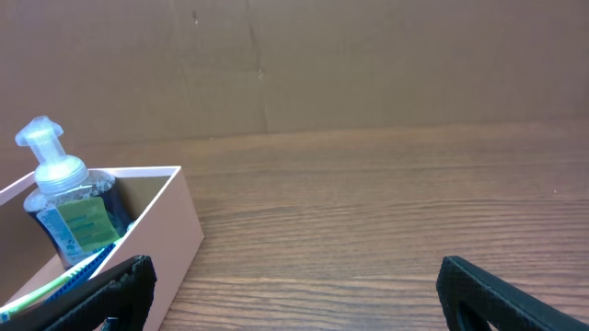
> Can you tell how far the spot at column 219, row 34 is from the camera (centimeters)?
54.1 cm
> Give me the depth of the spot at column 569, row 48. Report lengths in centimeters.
50.8 cm
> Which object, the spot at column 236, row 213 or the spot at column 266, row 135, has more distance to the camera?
the spot at column 266, row 135
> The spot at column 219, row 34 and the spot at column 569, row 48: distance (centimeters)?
60.9 cm
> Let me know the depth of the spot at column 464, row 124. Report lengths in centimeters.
58.3 cm
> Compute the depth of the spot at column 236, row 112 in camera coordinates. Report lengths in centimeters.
61.8 cm
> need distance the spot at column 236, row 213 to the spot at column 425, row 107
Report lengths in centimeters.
41.9 cm
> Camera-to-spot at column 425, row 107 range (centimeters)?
58.0 cm
